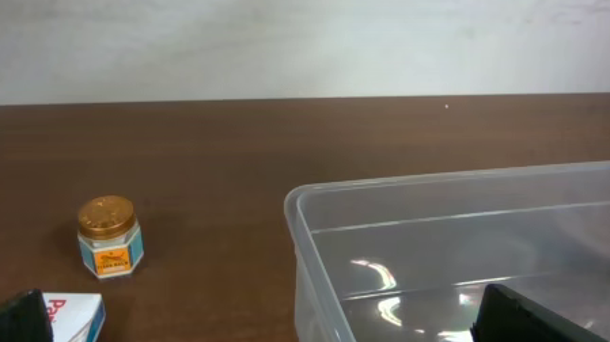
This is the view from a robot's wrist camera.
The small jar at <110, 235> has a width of forty-one millimetres.
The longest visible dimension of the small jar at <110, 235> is fifty-eight millimetres.
